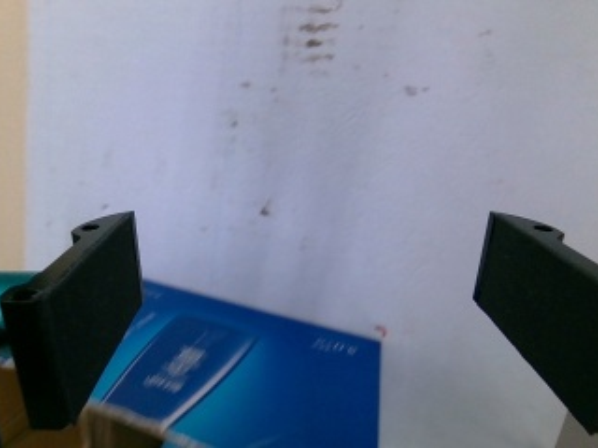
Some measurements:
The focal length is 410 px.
farther from camera (the spot at (322, 394) vs the spot at (294, 36)) - The spot at (294, 36)
the spot at (296, 357) depth (from camera) - 29.7 centimetres
the spot at (38, 120) depth (from camera) - 36.6 centimetres
the spot at (565, 90) distance to camera - 28.0 centimetres
the spot at (382, 45) z-depth - 29.6 centimetres
